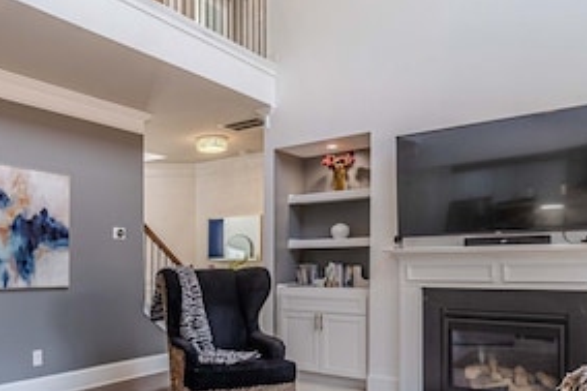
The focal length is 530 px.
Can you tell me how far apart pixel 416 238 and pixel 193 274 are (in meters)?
1.74

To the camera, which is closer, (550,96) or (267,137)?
(550,96)

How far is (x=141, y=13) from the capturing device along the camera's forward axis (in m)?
3.70

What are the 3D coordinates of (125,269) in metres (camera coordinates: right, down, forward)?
(-1.65, 0.72, 4.89)

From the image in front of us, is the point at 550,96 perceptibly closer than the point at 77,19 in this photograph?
No

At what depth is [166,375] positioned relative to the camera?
497cm

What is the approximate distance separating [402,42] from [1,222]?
3.51 m

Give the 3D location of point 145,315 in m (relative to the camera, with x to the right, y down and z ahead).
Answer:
(-1.51, 1.22, 5.09)

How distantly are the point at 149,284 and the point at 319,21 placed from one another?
3.08 metres

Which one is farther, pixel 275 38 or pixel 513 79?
pixel 275 38

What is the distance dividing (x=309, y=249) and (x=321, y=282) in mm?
427

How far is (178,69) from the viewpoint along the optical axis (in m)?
4.06

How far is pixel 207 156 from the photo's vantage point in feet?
24.0

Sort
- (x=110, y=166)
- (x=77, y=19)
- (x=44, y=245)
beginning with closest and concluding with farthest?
1. (x=77, y=19)
2. (x=44, y=245)
3. (x=110, y=166)

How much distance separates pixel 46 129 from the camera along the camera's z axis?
14.0ft

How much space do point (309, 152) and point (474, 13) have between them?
1701mm

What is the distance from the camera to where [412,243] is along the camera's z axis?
437 cm

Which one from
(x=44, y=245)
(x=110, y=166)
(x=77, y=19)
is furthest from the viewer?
(x=110, y=166)

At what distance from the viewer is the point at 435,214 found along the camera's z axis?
14.1ft

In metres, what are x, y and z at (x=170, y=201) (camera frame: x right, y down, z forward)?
(-1.83, 0.10, 7.57)

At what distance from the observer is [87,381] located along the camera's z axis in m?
4.32

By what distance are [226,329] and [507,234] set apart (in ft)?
6.81

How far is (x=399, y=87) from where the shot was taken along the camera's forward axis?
471 centimetres
